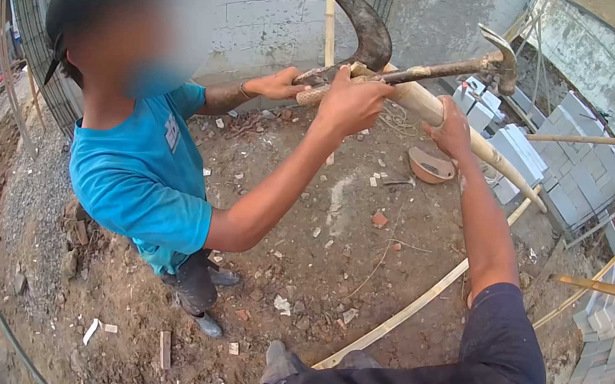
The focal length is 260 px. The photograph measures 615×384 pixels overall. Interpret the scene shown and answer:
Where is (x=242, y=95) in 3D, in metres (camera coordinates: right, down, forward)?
(-0.153, -0.220, 0.547)

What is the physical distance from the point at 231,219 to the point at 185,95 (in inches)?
14.71

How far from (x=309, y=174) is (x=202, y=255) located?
1.863ft

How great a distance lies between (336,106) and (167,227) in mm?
297

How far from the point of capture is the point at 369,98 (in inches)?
12.66

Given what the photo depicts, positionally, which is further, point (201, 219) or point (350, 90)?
point (201, 219)

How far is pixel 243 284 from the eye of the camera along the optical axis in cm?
135.8

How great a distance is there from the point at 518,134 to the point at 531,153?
239mm

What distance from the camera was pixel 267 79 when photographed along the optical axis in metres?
0.49

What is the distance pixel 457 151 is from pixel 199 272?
80.2 centimetres

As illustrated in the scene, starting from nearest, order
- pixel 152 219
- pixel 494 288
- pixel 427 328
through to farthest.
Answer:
1. pixel 494 288
2. pixel 152 219
3. pixel 427 328

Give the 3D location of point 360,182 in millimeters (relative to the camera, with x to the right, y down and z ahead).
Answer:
(376, -64, 1807)

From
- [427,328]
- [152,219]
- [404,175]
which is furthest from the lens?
[404,175]

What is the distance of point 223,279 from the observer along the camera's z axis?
1.29 meters

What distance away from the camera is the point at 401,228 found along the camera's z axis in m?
1.64

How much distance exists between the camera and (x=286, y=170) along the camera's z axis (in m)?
0.35

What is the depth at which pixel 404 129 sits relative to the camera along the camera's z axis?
7.279 feet

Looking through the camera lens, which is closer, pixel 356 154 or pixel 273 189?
pixel 273 189

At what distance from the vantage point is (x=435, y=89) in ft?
8.55

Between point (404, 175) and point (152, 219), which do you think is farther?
point (404, 175)

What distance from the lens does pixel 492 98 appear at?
6.460 feet

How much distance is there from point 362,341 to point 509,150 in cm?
207.8

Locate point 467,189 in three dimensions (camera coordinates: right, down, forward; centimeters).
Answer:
(29.7, -0.3, 41.3)
